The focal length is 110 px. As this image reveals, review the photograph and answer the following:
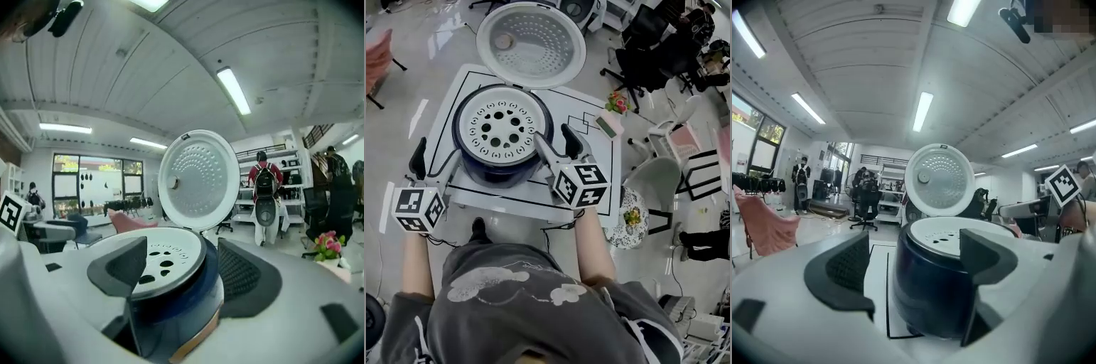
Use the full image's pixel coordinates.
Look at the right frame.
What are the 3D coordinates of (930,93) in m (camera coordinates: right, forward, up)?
(0.251, 1.375, 1.383)

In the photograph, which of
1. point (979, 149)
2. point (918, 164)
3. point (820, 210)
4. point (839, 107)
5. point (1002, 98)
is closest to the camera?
point (918, 164)

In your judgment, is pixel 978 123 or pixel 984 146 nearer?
pixel 978 123

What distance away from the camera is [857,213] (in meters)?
2.373

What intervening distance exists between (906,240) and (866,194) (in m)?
2.478

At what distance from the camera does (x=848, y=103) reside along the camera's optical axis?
2024 mm

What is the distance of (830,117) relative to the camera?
2.260 metres

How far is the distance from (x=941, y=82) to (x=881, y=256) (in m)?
2.395

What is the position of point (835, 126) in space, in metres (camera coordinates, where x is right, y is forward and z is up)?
(-2.544, 2.794, 1.784)

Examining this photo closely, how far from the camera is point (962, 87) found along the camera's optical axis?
143.5cm

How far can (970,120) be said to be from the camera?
231.2cm

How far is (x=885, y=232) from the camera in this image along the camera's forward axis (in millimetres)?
2613

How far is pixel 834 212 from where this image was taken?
3178mm

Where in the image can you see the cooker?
(934, 281)

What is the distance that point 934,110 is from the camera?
7.241ft

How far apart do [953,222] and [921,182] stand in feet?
0.552

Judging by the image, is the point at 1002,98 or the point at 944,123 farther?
the point at 944,123

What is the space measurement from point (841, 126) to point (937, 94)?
2.921m
